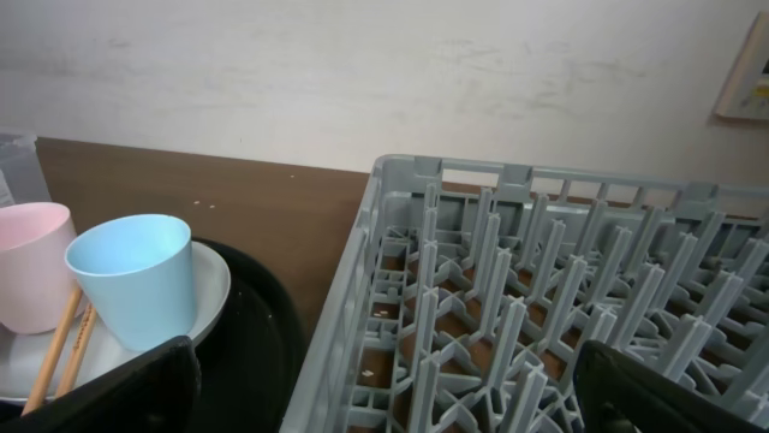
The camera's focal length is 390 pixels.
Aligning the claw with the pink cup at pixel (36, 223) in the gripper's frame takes 28.2 cm left and 6.5 cm down.
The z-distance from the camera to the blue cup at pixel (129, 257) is 30.6 cm.
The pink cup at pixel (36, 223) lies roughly 35.8 cm from the fingertips.
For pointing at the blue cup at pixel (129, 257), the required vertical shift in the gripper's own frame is down.
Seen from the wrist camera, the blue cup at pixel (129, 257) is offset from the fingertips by 20.0 cm left.
